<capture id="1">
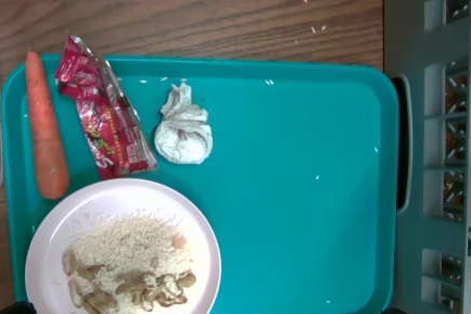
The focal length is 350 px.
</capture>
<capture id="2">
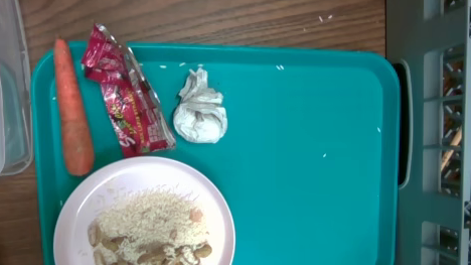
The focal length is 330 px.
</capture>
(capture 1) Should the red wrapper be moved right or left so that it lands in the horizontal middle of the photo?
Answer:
Right
